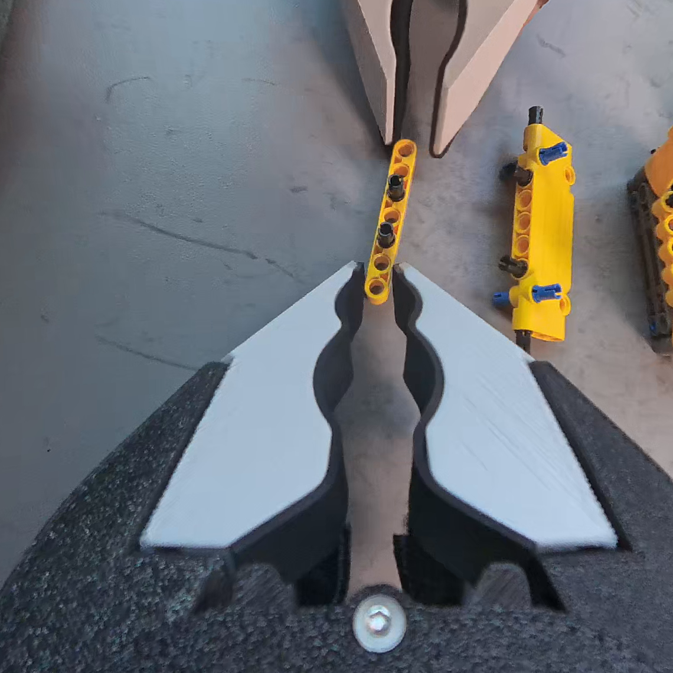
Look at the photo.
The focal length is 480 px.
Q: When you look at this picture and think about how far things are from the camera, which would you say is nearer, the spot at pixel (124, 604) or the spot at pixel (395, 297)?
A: The spot at pixel (124, 604)
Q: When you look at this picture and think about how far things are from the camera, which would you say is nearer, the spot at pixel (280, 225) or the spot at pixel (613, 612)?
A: The spot at pixel (613, 612)
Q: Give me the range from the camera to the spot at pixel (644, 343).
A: Roughly 0.167 metres
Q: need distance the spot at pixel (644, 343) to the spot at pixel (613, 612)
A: Roughly 0.144 metres
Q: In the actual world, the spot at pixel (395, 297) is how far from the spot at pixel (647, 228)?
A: Roughly 0.105 metres
